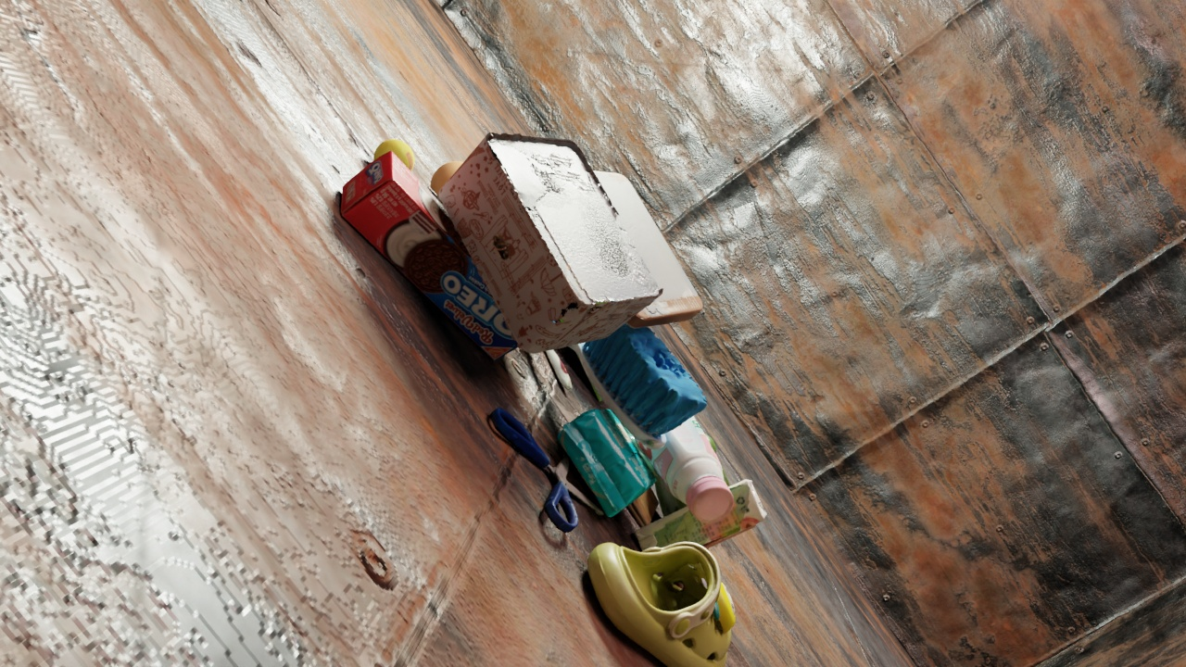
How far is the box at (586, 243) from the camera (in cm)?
79.2
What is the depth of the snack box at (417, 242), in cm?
75.2
